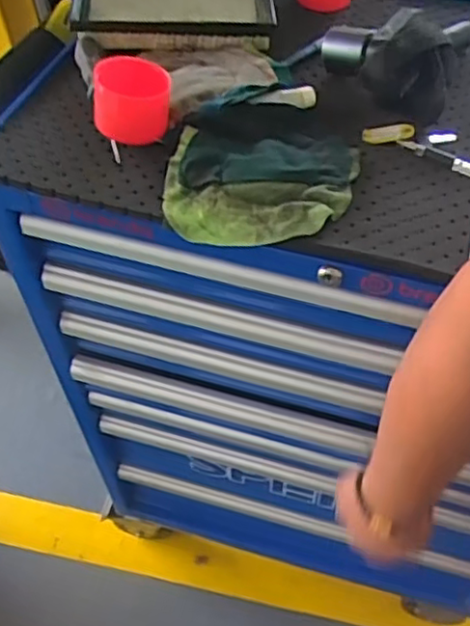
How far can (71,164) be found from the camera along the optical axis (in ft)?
1.954

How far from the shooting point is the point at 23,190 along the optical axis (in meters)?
0.590

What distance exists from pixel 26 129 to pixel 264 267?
0.260 metres

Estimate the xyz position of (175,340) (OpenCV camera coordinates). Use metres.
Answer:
(-0.065, 0.031, 0.720)

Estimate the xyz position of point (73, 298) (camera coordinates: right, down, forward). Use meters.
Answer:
(-0.172, -0.015, 0.718)

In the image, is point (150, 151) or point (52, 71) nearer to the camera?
point (150, 151)

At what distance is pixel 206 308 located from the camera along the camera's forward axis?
0.660 m

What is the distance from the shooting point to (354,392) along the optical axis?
0.681m

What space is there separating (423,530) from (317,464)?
30.1cm

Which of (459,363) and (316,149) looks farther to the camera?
(316,149)

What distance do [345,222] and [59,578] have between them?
3.426 ft

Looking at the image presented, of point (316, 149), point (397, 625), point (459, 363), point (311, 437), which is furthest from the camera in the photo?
point (397, 625)

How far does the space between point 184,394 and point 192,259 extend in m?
0.243

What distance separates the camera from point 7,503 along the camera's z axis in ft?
4.575

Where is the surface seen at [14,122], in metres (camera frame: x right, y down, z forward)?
(-0.203, -0.177, 0.630)

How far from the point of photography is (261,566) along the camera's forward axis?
4.114 feet

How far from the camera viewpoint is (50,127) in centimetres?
62.9

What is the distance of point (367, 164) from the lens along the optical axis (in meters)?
0.578

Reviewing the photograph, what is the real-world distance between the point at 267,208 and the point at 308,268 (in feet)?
0.198

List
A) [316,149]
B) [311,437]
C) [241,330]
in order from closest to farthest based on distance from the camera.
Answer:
[316,149], [241,330], [311,437]

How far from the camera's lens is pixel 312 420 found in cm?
75.0

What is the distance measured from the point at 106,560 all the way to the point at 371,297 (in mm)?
965

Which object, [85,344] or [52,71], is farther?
[85,344]
